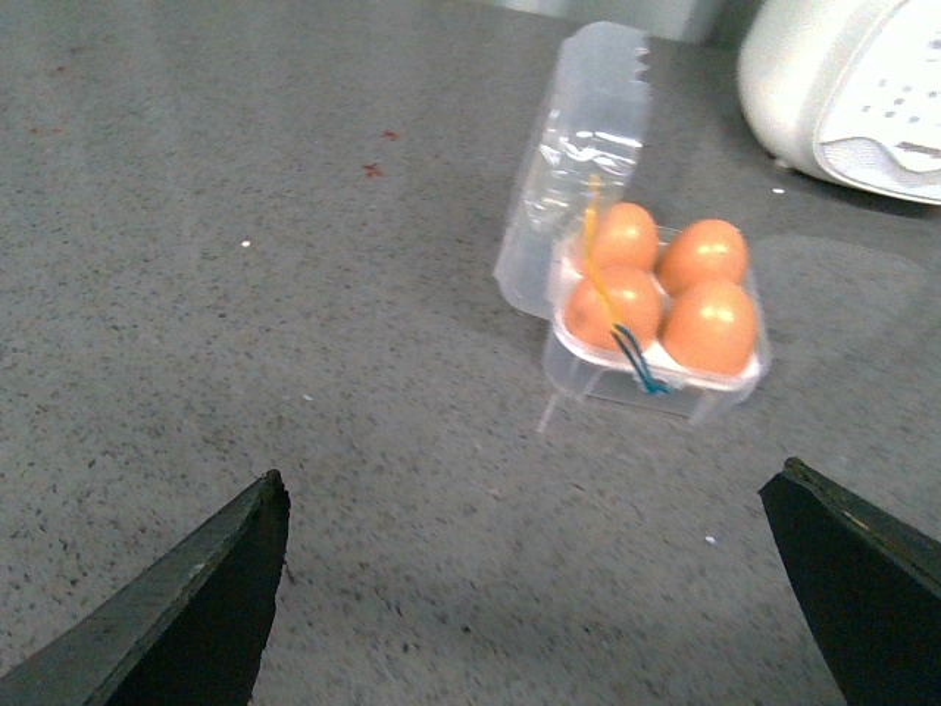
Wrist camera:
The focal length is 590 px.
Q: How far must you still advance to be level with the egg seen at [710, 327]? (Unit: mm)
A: Close to 150mm.
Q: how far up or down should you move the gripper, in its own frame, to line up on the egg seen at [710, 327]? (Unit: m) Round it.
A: Move 0.04m down.
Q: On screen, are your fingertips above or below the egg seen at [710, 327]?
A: In the camera image, the fingertips are below the egg seen at [710, 327].
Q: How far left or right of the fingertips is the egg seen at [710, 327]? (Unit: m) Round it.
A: About 0.10m to the right, I think.
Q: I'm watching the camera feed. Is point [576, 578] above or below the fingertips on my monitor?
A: In the picture, point [576, 578] is below the fingertips.
